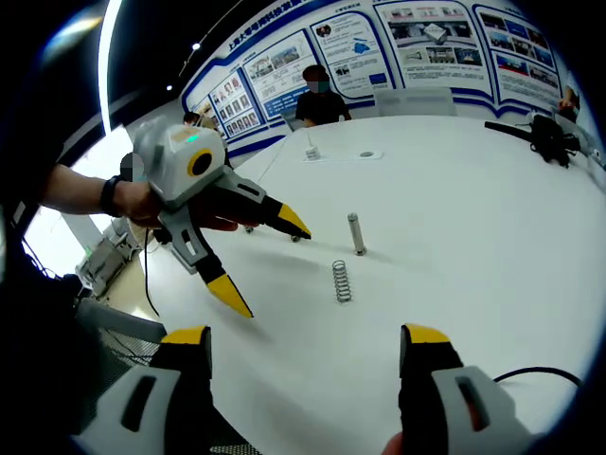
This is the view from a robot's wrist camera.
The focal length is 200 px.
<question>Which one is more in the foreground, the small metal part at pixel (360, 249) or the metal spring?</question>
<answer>The metal spring.</answer>
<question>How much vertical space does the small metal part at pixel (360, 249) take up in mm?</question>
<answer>57 millimeters.</answer>
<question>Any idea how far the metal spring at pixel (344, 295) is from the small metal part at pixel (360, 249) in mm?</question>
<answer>64 millimeters.</answer>
